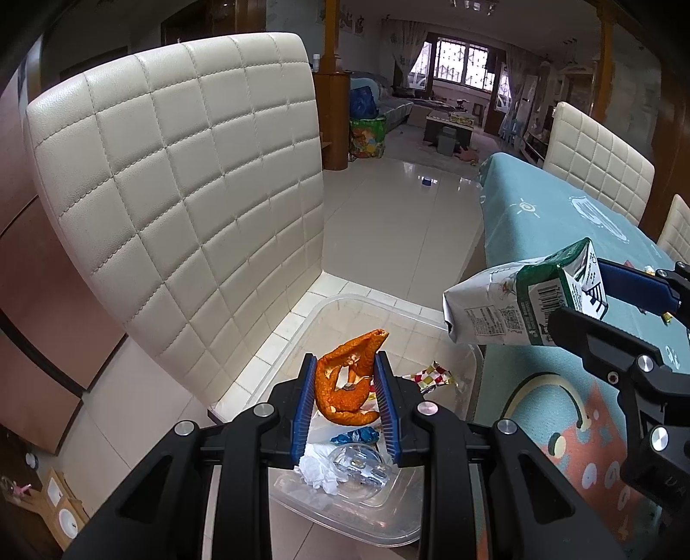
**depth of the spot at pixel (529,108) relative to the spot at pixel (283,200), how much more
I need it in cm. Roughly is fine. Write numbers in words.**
two hundred sixty-nine centimetres

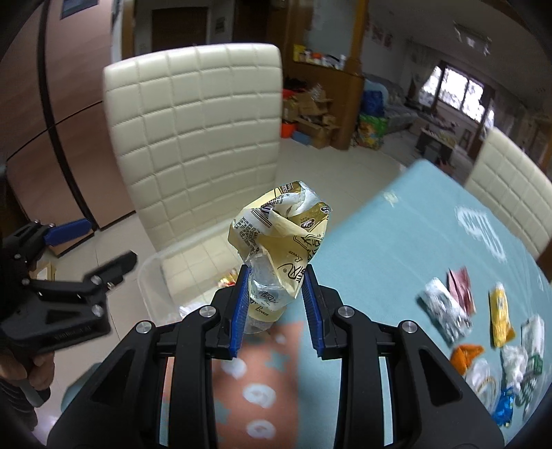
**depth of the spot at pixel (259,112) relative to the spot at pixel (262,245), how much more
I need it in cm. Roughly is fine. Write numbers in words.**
thirty-three centimetres

